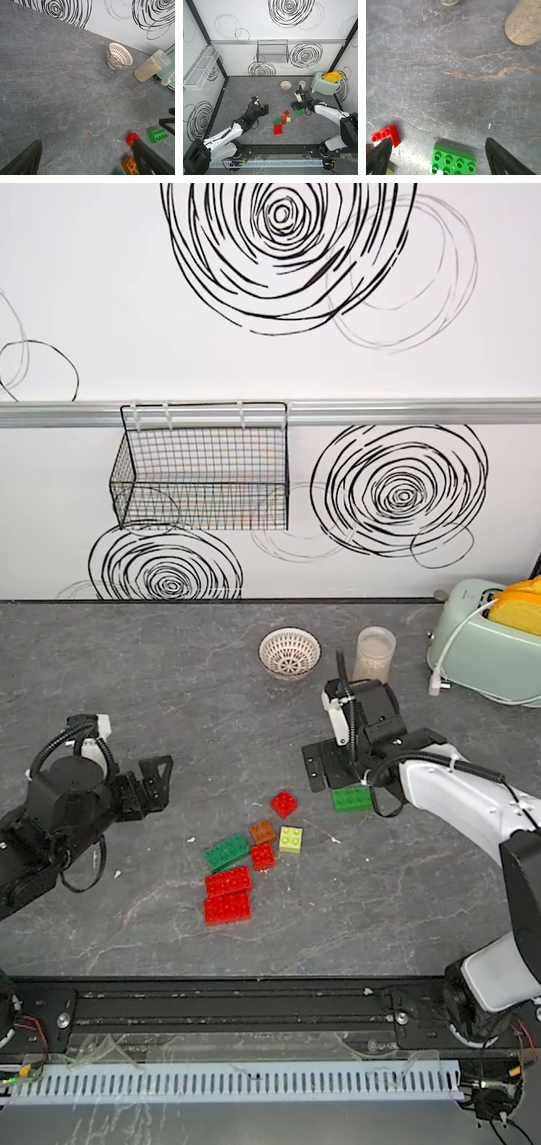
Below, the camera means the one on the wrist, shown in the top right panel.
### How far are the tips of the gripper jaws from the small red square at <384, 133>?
roughly 10.7 cm

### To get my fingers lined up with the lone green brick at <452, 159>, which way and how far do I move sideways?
right by 1.9 cm

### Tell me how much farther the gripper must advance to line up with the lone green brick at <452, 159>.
roughly 2.2 cm

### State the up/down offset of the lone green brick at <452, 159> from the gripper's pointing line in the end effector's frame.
down by 6.3 cm

